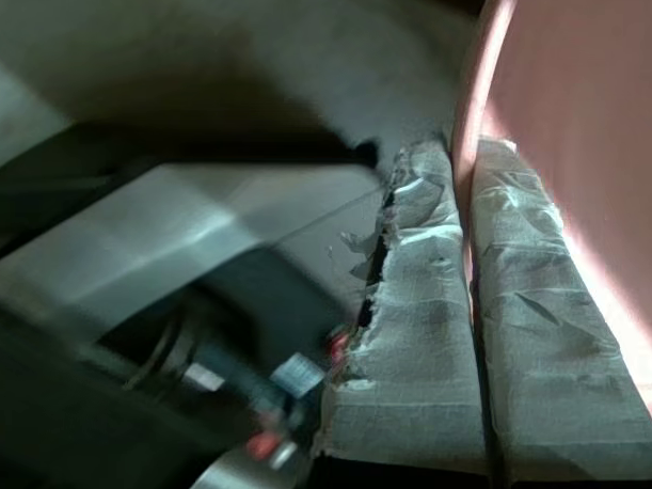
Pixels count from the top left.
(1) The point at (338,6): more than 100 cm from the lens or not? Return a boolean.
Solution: False
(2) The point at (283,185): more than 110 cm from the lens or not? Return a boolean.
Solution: False
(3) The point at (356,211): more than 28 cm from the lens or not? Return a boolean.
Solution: True
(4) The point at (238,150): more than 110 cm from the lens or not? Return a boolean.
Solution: False
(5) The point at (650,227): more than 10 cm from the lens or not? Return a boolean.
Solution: True
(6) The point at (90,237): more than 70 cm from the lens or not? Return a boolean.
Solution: False
